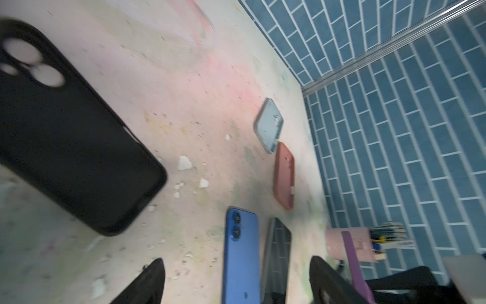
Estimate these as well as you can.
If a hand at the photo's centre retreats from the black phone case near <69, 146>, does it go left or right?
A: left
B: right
B
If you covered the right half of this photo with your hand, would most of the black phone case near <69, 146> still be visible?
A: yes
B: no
A
